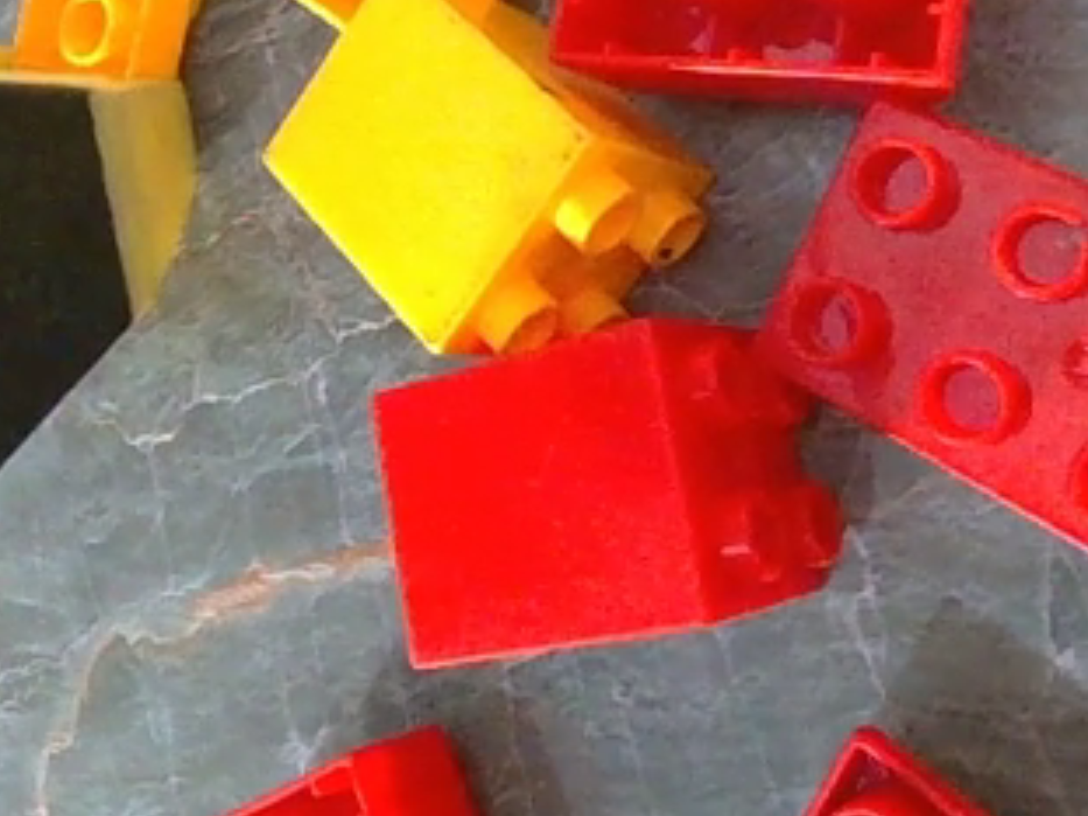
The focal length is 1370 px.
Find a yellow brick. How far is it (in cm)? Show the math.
Position in the image: (488, 187)
Opposite edges: (330, 56), (618, 301)
Apparent size = sqrt((618 - 330)**2 + (301 - 56)**2) = 378 px
Actual size ~ 4.7 cm
Distance = focal length * actual size / apparent size = 1370 * 4.7 / 378 = 17.0 cm
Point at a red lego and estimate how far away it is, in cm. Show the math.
Position in the image: (606, 485)
Opposite edges: (394, 519), (794, 452)
Apparent size = sqrt((794 - 394)**2 + (519 - 452)**2) = 406 px
Actual size ~ 4.6 cm
Distance = focal length * actual size / apparent size = 1370 * 4.6 / 406 = 15.5 cm
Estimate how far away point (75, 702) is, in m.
0.23
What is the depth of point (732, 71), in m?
0.15
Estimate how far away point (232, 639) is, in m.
0.21
